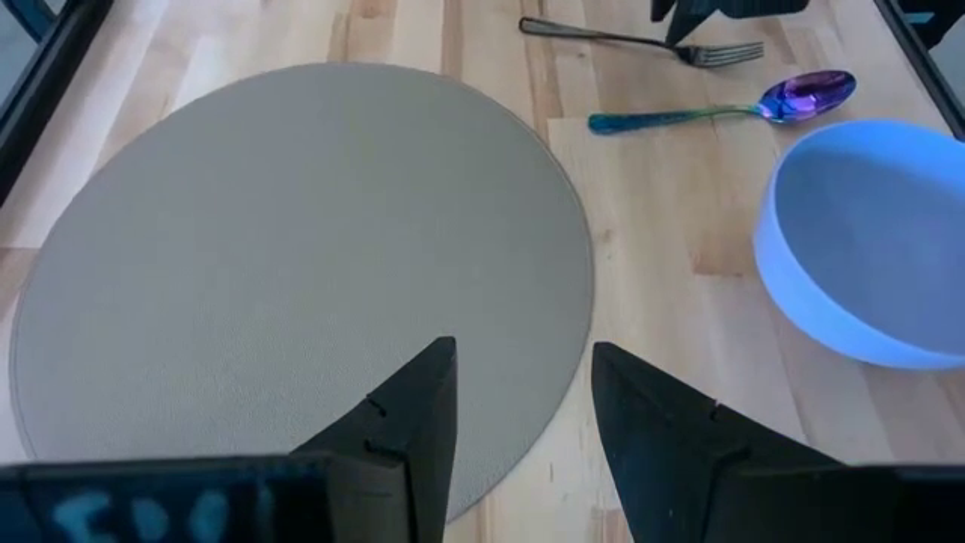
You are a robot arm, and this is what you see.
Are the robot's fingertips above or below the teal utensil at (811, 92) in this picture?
below
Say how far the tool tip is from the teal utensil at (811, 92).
0.387 m
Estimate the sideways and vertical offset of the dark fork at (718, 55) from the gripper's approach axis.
0.189 m right, 0.092 m up
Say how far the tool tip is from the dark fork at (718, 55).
0.419 m
